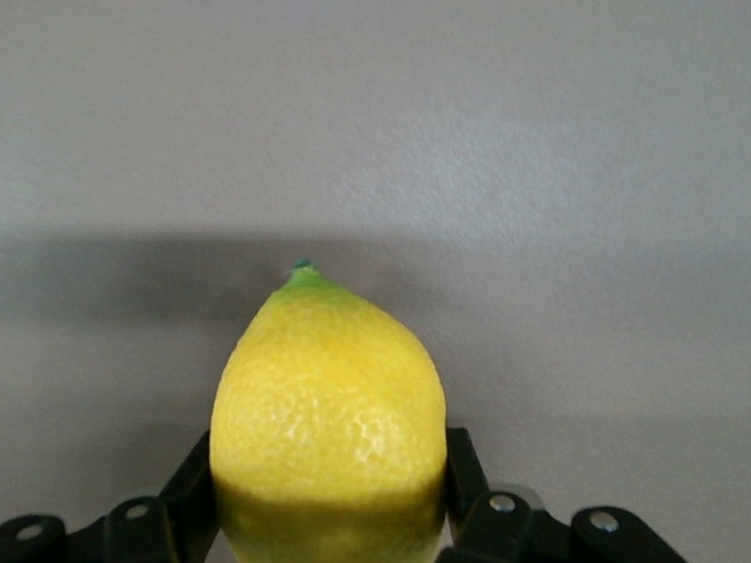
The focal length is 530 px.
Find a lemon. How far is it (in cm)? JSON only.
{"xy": [330, 446], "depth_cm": 11.2}
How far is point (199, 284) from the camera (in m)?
0.171
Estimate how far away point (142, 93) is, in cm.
16.7
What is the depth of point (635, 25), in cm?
16.7
